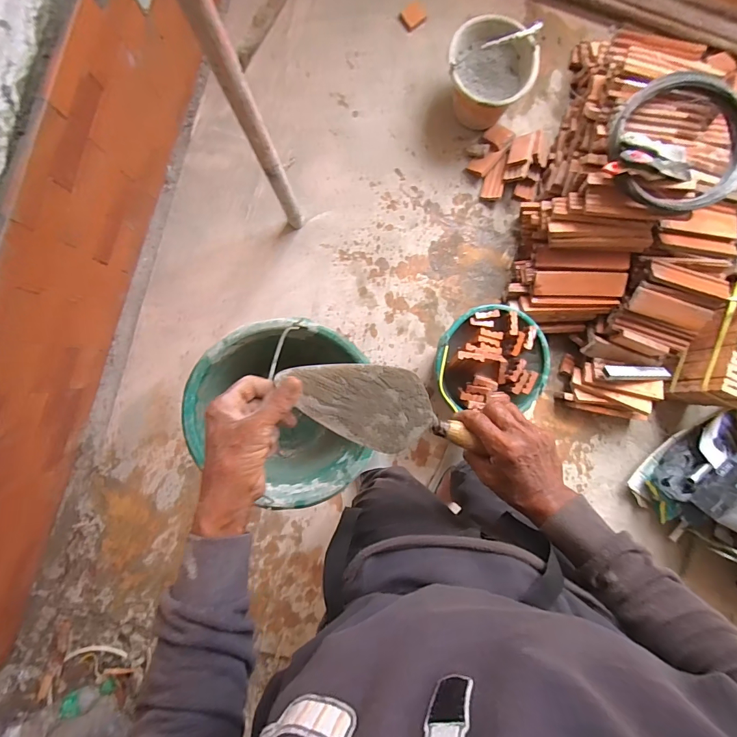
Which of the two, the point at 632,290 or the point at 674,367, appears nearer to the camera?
the point at 632,290

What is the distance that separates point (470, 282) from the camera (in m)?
1.205

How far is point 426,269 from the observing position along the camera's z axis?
1196 mm

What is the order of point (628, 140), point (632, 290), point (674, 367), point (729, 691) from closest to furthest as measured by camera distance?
point (729, 691) → point (628, 140) → point (632, 290) → point (674, 367)

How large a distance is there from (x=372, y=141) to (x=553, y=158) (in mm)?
533

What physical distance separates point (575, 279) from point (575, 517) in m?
0.831

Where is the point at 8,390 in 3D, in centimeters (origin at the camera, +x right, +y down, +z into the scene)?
(-75.7, 4.7, 84.6)

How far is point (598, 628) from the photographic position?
0.271 meters

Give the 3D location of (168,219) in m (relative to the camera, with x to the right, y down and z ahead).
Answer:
(-0.571, -0.427, 1.149)

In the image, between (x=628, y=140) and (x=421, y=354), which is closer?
(x=628, y=140)

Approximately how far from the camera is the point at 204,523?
0.332 metres

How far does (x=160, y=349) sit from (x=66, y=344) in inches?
8.57

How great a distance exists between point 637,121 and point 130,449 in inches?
60.71

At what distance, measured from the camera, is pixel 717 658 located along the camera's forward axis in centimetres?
30.0

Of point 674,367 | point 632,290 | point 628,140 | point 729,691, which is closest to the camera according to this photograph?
point 729,691

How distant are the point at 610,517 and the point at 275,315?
120.5 cm

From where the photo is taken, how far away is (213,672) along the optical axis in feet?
1.024

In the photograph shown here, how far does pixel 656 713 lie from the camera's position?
0.194 metres

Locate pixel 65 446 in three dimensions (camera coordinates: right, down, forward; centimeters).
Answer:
(-81.6, 21.1, 108.2)

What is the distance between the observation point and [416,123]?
3.911 ft

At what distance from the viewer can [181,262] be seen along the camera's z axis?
3.768ft

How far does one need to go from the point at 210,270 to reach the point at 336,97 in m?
0.629

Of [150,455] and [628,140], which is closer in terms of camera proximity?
[628,140]
